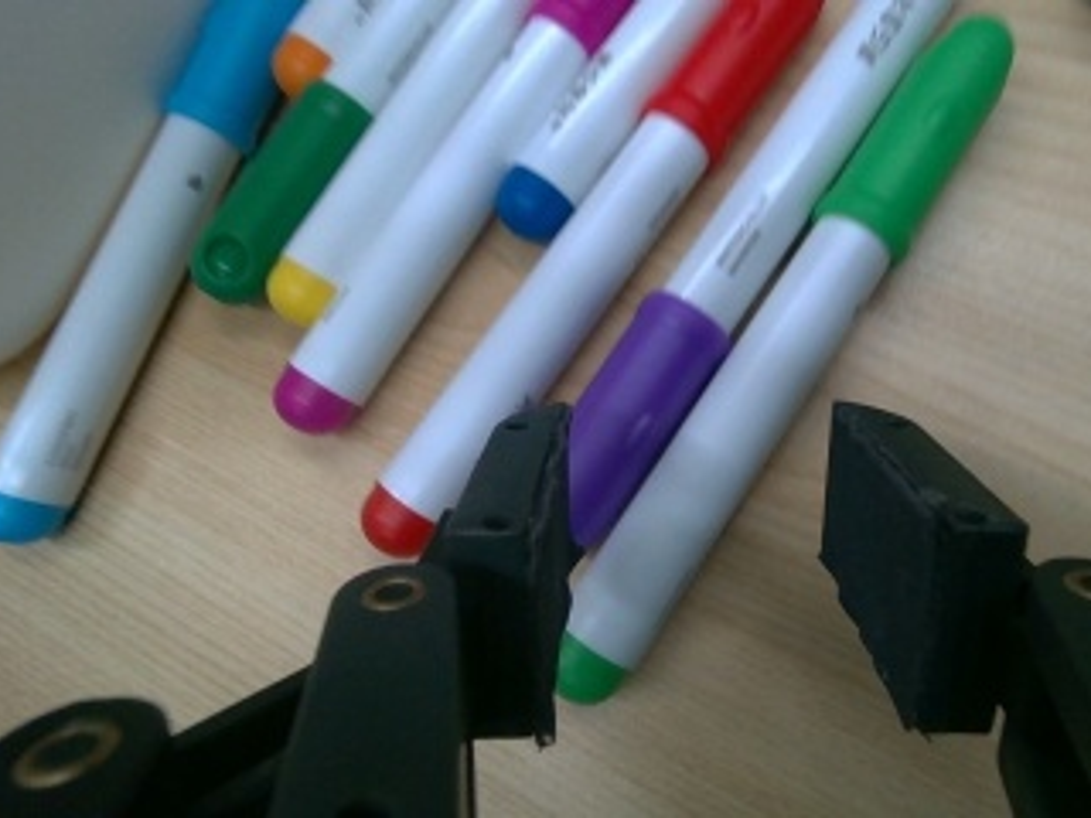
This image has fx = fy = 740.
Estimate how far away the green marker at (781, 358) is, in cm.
13.1
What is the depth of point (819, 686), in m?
0.121
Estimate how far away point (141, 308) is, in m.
0.148
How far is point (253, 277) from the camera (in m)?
0.143
